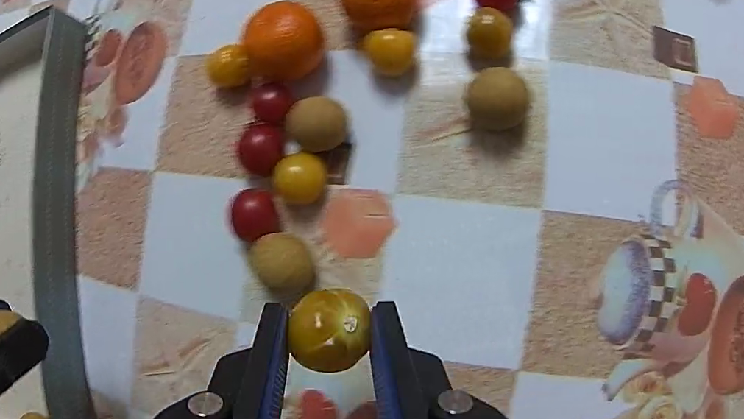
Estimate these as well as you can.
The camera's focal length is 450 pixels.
Query: If a robot correctly reported which side of the glossy yellow tomato near <491, 29> the yellow cherry tomato near <299, 175> is on, what did it report, left or right?
Options: left | right
Result: left
Query: Where would you grab the glossy yellow tomato near <491, 29>, its right or left side, to pull it in toward the middle of the image?
Options: left | right
Result: left
Query: Sliding a ruler held flat across the picture from its top edge downward, which of the yellow cherry tomato near <299, 175> or the glossy yellow tomato near <491, 29> does the ruler reach first?
Options: the yellow cherry tomato | the glossy yellow tomato
Result: the glossy yellow tomato
